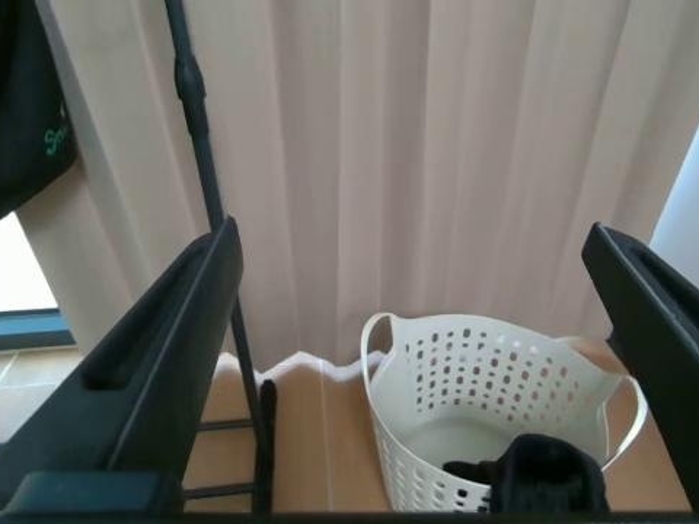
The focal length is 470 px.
**Question:** Find which of point 28,88 and point 258,259 lies farther from the camera. Use a full sentence.
**Answer:** Between point 28,88 and point 258,259, the object deeper in the scene is point 258,259.

**Question:** What is the distance between the camera and point 265,456? Roughly is fine. Use a full sentence.
**Answer:** The z-distance from the camera to point 265,456 is 1000 mm.

**Question:** Quick one: depth of point 278,415? Roughly is fine. Use a full sentence.
**Answer:** Point 278,415 sits 1112 mm from the camera.

**Question:** Point 395,25 vs point 168,171, which is nearer the lens? Use a full sentence.
**Answer:** From the camera's viewpoint, the closer of point 395,25 and point 168,171 is point 395,25.

